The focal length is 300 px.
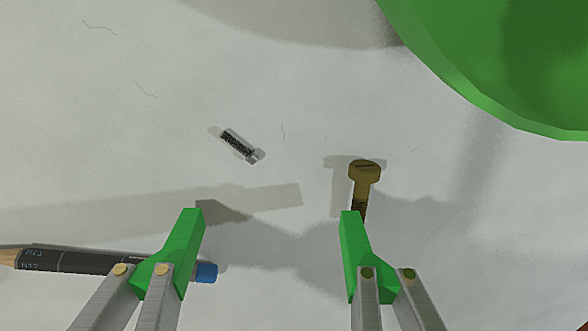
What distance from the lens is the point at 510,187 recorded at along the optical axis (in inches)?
6.98

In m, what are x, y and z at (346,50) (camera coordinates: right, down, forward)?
(0.022, -0.048, 0.123)

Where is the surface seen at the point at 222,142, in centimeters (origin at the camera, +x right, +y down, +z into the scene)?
(-3.1, -1.0, 13.0)

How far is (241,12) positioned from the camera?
10.9 centimetres

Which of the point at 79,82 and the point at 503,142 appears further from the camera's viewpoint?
the point at 503,142

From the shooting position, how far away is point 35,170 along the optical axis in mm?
120

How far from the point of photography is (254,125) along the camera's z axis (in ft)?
0.42

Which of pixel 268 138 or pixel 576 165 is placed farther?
pixel 576 165

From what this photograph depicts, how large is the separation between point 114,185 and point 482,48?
15.6cm

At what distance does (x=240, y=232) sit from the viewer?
15.4 cm

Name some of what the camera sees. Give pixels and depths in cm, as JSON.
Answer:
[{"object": "bolt", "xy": [240, 147], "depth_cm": 12.8}, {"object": "pencil", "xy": [85, 263], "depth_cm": 13.5}]

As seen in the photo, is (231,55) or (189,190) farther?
(189,190)

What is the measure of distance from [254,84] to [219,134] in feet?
0.09

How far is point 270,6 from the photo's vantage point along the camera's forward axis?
11.0cm

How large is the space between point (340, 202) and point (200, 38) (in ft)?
0.33

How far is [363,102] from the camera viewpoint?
13.5cm

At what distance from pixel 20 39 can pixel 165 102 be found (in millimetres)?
48

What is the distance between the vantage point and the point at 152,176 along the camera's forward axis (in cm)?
13.1
